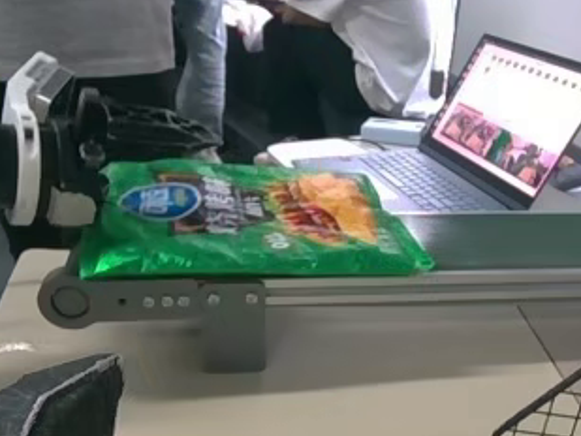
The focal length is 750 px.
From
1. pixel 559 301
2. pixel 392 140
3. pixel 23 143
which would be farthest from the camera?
pixel 392 140

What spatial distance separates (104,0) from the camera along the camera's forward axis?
3.354 ft

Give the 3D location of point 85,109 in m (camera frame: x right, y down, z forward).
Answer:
(-0.122, -0.064, 0.455)

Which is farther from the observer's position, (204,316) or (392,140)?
(392,140)

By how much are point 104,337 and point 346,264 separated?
185 millimetres

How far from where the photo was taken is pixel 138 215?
0.501 metres

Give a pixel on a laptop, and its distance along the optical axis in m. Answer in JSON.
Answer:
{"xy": [514, 121], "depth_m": 1.122}

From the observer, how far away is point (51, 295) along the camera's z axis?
0.455m

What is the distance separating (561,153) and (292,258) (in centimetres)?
67.0

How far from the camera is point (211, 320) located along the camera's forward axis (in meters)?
0.482

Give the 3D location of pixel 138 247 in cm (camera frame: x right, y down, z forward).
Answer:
(-9.6, 1.9, 47.1)

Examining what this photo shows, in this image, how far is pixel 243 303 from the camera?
0.482 meters

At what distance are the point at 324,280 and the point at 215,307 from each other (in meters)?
0.076

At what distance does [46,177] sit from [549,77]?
0.834 m

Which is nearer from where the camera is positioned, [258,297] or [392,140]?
[258,297]

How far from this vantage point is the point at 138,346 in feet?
1.724

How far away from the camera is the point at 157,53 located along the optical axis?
1.059 m

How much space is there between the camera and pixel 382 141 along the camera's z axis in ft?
4.563
